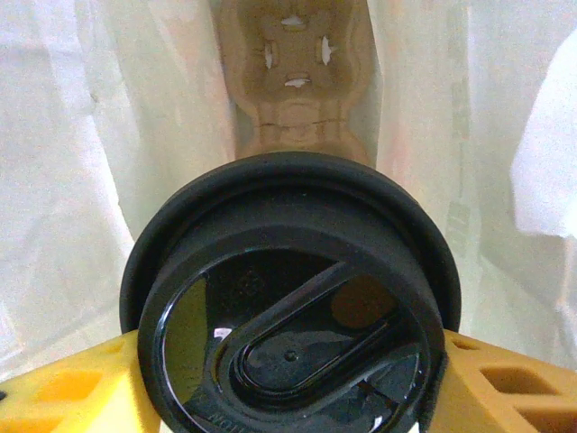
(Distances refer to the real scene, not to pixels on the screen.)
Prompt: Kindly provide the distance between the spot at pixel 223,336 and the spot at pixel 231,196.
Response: approximately 3.4 cm

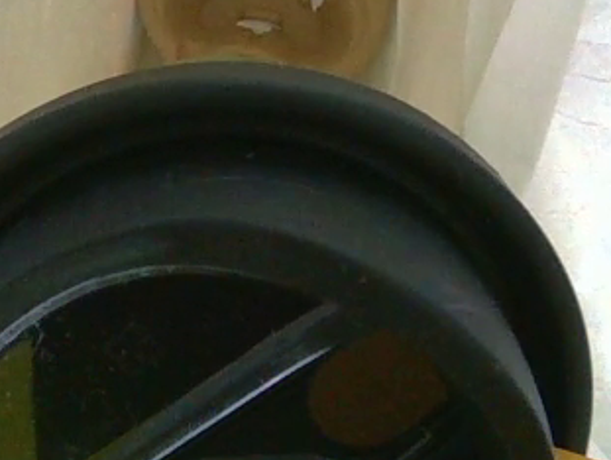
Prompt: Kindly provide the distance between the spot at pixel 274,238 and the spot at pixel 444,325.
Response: approximately 1.9 cm

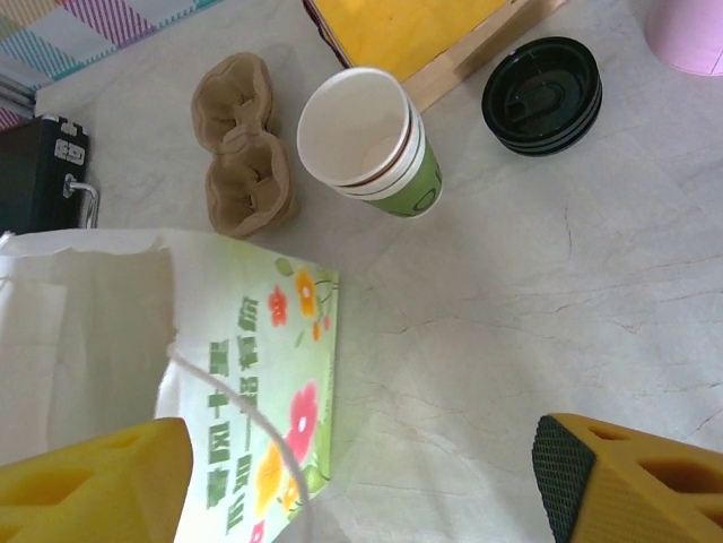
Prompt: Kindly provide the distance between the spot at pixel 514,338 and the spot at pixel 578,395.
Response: approximately 6.5 cm

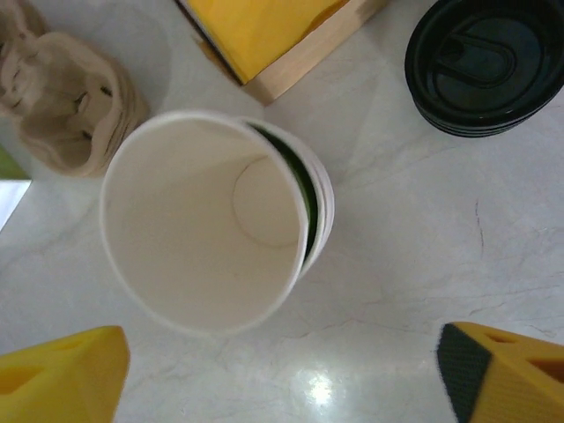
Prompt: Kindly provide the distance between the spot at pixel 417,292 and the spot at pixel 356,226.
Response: approximately 7.2 cm

